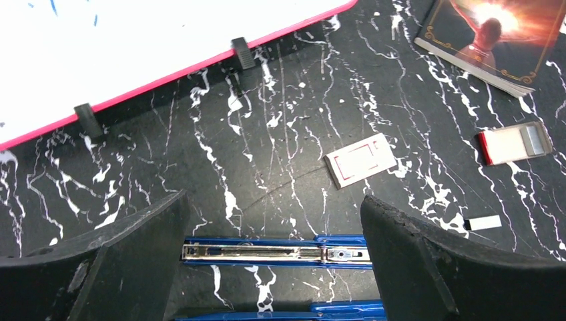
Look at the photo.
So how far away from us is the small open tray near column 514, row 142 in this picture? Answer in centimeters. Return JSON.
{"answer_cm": 33.2}

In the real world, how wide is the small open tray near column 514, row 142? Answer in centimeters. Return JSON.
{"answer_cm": 4.2}

